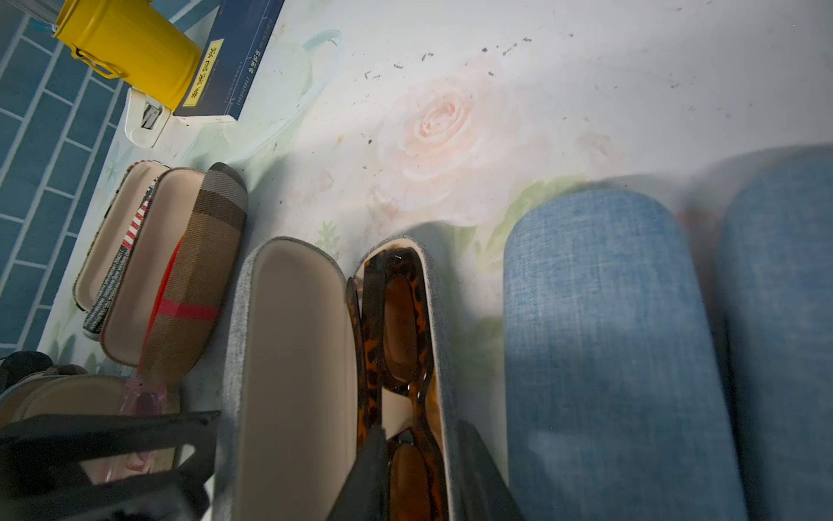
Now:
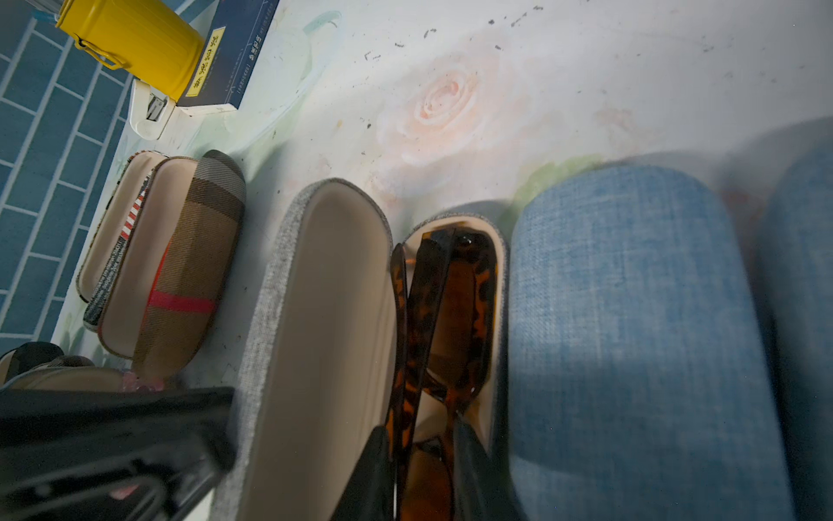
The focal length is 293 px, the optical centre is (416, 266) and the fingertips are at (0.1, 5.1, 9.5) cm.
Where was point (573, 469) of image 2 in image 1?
[562, 451]
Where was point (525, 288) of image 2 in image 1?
[517, 296]
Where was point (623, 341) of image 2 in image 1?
[600, 340]
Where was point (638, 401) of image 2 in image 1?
[614, 391]
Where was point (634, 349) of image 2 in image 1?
[610, 347]
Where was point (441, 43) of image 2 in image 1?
[438, 67]
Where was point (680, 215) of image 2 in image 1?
[644, 233]
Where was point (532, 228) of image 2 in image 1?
[521, 243]
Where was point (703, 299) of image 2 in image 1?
[664, 303]
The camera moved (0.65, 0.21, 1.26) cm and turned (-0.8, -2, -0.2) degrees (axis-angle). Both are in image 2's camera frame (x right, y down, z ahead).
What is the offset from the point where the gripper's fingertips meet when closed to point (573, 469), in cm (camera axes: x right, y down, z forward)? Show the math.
Same point in image 1: (562, 451)
Lens distortion: small
Corrected for the turn = (562, 451) rotated by (0.8, 2, 0.2) degrees = (573, 449)
Parallax in y = 449 − 469 = -20 px
Pixels from centre = 449 − 266 = 183 px
Depth = (focal length × move down − pixels from centre × move ahead) / parallax = (293 × 0.21 − 183 × 1.26) / (-20) = (61.53 − 230.58) / (-20) = -169.05 / (-20) = 8.5 cm
Right of the camera ≈ 4.5 cm
Down from the camera ≈ 5.5 cm
Offset = (right, down, depth) − fingertips = (4.5, 5.5, 8.5) − (0.1, 5.1, 9.5) = (4.4, 0.4, -1.0) cm
Is that point where the fingertips would close? maybe
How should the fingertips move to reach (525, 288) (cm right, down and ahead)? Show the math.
Same point in image 1: (517, 296)
Lens distortion: small
Corrected for the turn = (517, 296) rotated by (0.8, 2, 0.2) degrees = (528, 293)
Parallax in y = 293 − 288 = 5 px, too small to triangulate
Depth by eye ≈ 9.8 cm
Right of the camera = (x − centre x) × depth / focal length = (525 − 416) × 9.8 / 293 = 3.6 cm
Down from the camera = (y − centre y) × depth / focal length = (288 − 266) × 9.8 / 293 = 0.7 cm
Offset = (right, down, depth) − fingertips = (3.6, 0.7, 9.8) − (0.1, 5.1, 9.5) = (3.5, -4.4, 0.3) cm
Is that point where the fingertips would close? no
